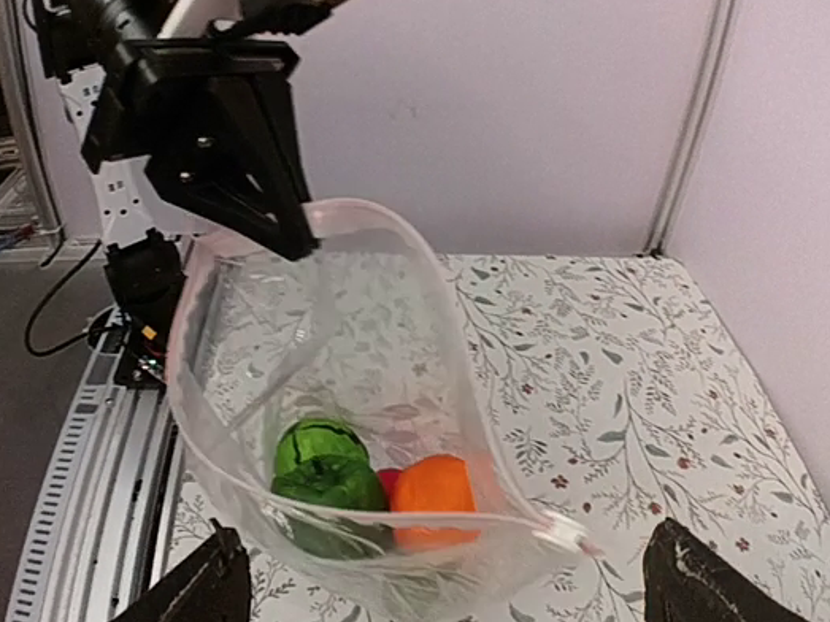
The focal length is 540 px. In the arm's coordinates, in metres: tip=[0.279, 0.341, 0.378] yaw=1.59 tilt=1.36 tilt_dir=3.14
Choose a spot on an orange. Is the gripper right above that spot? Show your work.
Orange: pixel (434, 484)
Going straight down, the gripper lands: below the image
Error right in the image ≈ 0.015 m
Error up in the image ≈ 0.137 m
Image right, in the arm's axes = (cos(yaw), sin(yaw)) = (cos(1.59), sin(1.59)) = (-0.019, 1.000)
Image up, in the arm's axes = (-sin(yaw), cos(yaw)) = (-1.000, -0.019)
Move = error right × image right + error up × image up = 0.015 × (-0.019, 1.000) + 0.137 × (-1.000, -0.019) = (-0.137, 0.012) m
New position = tip + move = (0.279, 0.341) + (-0.137, 0.012) = (0.142, 0.353) m
Length of the move = √((-0.137)² + 0.012²) = 0.138 m
Lined up (within 0.02 m)? 0.138 ≥ 0.02, so no
